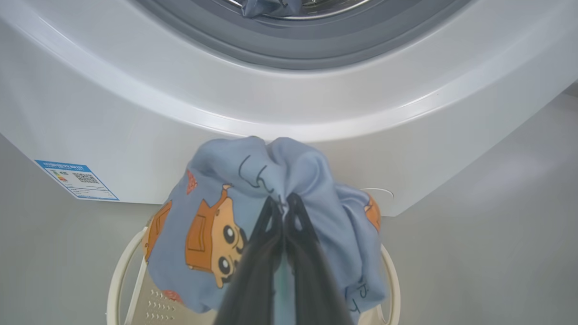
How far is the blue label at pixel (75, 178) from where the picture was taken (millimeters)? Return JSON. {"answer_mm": 314}
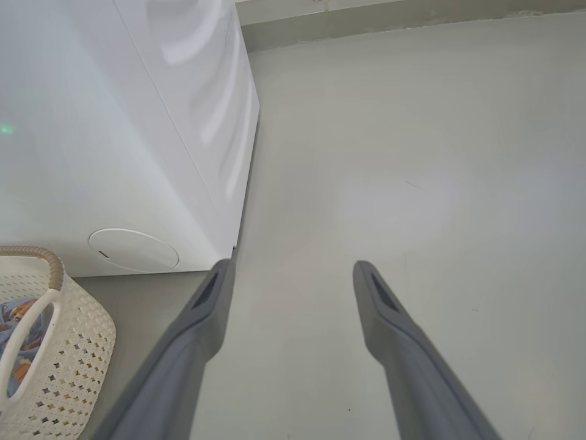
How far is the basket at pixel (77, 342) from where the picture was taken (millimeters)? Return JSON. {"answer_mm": 305}
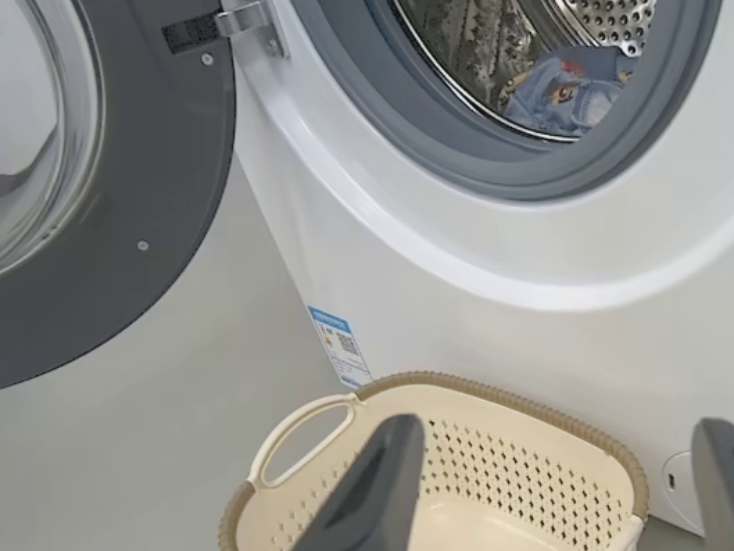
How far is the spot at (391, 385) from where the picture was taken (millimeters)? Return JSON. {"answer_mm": 586}
